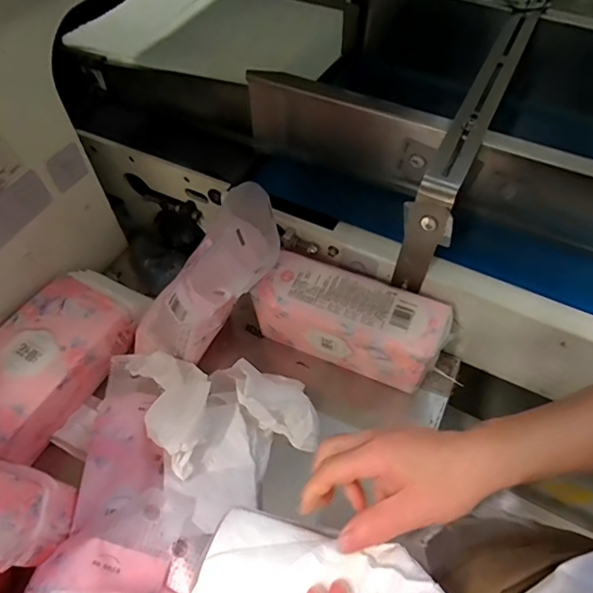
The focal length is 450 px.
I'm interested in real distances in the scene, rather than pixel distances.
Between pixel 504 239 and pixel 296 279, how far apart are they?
29.2cm

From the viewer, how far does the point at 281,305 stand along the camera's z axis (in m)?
0.615

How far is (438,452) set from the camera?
307mm

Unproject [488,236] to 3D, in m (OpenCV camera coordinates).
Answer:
(0.264, -0.083, 0.626)

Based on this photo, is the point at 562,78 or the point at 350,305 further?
the point at 562,78

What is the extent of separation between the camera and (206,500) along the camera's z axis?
1.843ft

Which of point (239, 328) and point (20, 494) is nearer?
point (20, 494)

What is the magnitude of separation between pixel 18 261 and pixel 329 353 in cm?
45.4

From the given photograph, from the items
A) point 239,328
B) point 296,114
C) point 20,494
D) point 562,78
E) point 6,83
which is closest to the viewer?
point 20,494

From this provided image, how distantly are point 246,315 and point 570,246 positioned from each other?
0.474 m

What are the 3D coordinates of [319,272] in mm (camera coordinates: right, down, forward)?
(32, -33, 629)

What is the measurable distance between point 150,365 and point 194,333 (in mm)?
84

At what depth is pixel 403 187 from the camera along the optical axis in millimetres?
658

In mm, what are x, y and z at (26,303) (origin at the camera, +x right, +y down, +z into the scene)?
(-392, 10, 659)

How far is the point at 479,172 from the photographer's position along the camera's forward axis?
582 millimetres

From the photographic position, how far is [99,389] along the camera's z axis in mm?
668

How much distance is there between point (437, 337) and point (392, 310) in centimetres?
6.5

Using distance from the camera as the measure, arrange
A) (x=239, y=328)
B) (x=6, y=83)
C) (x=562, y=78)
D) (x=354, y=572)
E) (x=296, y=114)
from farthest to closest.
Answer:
(x=562, y=78), (x=239, y=328), (x=296, y=114), (x=6, y=83), (x=354, y=572)

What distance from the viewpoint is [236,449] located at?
61.2 centimetres

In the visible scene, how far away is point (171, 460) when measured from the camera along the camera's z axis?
57.8 centimetres

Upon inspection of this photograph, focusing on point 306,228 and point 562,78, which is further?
point 562,78

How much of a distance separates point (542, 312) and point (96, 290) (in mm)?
617

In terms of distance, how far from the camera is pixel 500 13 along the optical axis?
0.706 meters
